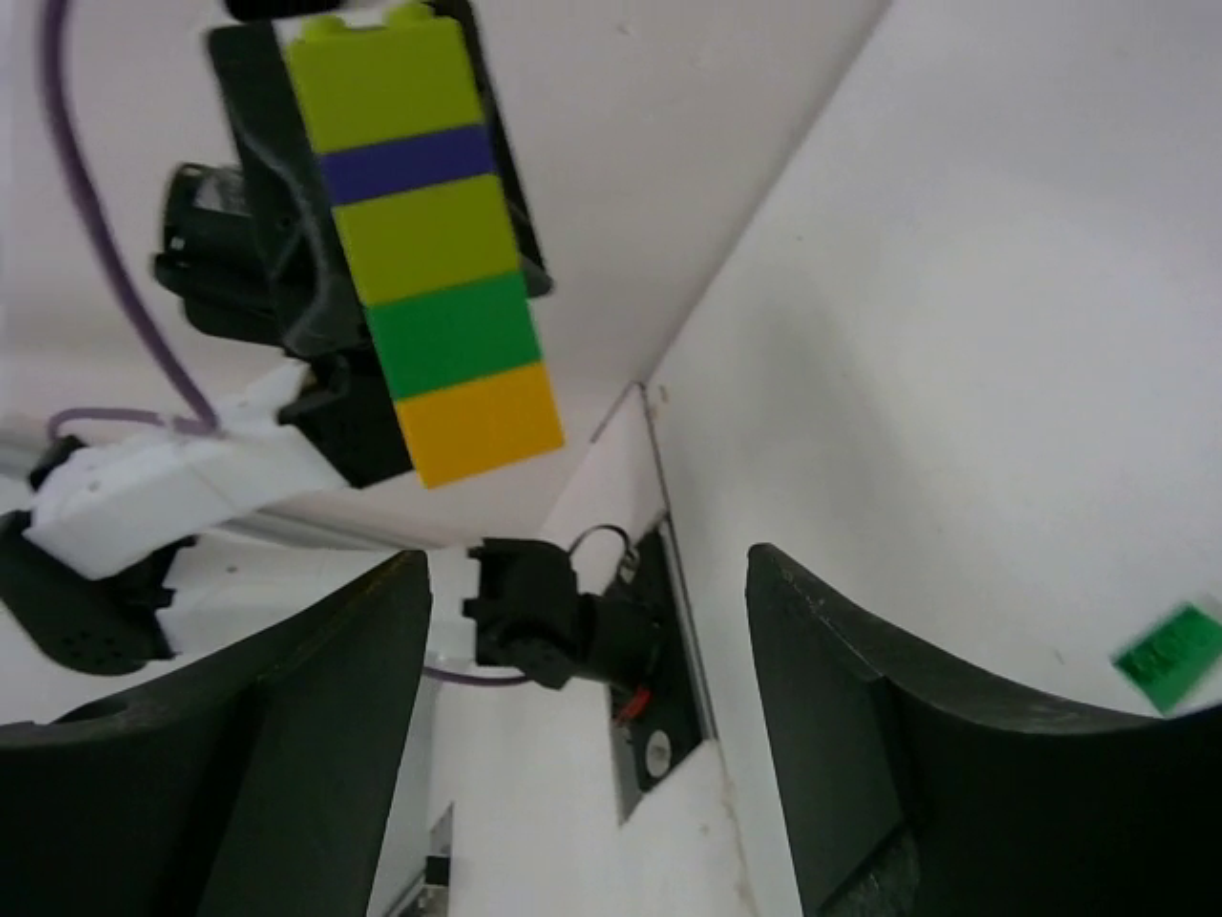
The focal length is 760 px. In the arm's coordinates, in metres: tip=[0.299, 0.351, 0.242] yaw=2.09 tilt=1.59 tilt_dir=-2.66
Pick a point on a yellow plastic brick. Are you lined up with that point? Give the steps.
Yellow plastic brick: at (396, 81)
Going straight down, the gripper lands at: (1220, 766)
Offset right in the image ≈ 0.043 m (measured in the arm's xy plane; from this camera angle, the point appears left of the landing spot)
Offset up in the image ≈ 0.057 m
Image right, in the arm's axes = (cos(yaw), sin(yaw)) = (cos(2.09), sin(2.09)) = (-0.496, 0.868)
Image up, in the arm's axes = (-sin(yaw), cos(yaw)) = (-0.868, -0.496)
Move = offset right × image right + offset up × image up = 0.043 × (-0.496, 0.868) + 0.057 × (-0.868, -0.496) = (-0.071, 0.009) m
Goal = tip + move = (0.299, 0.351) + (-0.071, 0.009) = (0.228, 0.360) m
Length of the move = √((-0.071)² + 0.009²) = 0.072 m
Lined up (within 0.02 m)? 0.072 ≥ 0.02, so no
